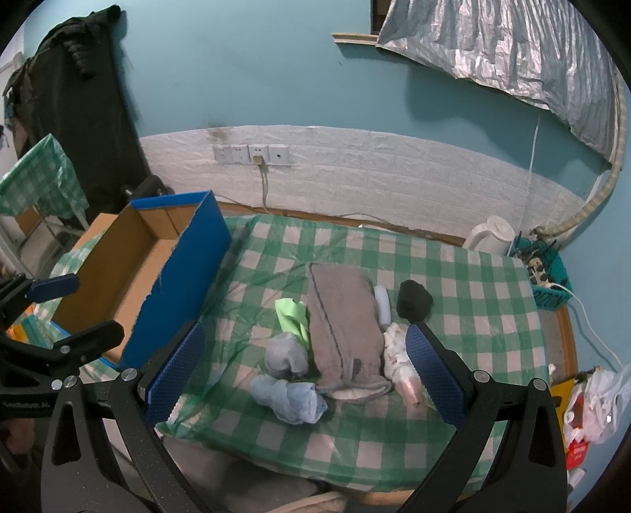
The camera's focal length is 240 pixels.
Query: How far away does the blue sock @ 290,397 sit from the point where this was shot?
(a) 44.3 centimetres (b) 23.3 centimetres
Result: b
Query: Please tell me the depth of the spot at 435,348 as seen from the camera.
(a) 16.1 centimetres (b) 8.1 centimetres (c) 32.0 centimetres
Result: b
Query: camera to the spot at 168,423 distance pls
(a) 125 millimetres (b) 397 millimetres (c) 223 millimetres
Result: c
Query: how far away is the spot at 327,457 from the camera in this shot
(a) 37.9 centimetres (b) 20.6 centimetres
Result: b
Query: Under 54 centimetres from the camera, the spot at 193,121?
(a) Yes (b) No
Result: b
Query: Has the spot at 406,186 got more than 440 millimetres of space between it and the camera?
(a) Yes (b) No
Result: a
